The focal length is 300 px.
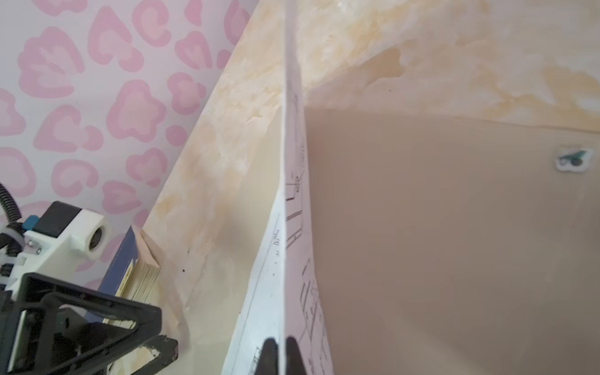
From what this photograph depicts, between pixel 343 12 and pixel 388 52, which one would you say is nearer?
pixel 388 52

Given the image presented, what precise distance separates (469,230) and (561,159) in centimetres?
4.8

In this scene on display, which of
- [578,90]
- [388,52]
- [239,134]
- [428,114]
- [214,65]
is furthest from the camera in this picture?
[214,65]

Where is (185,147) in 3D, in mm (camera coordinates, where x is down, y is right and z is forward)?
(-53, -162, 415)

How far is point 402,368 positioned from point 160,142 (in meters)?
0.459

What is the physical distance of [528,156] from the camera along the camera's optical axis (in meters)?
0.156

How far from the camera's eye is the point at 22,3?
336 mm

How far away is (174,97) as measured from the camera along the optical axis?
1.565 feet

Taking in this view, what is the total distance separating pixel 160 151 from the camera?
0.491m

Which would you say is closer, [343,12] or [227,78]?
[343,12]

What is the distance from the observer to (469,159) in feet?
0.567

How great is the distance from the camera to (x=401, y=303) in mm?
169

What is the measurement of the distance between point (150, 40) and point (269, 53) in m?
0.207

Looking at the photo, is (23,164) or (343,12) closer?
(343,12)

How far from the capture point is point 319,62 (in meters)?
0.289

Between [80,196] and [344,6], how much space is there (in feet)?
1.443

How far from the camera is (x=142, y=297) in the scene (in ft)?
1.136

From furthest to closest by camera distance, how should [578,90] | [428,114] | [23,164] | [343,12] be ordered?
[23,164] → [343,12] → [428,114] → [578,90]

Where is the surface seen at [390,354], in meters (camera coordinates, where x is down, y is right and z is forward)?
(0.082, 0.046, 0.164)

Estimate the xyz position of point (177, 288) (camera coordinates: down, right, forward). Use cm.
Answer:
(9.9, -12.9, 31.2)

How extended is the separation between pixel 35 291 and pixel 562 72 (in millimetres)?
308

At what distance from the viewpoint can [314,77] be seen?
0.937 ft

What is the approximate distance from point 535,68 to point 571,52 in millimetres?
15
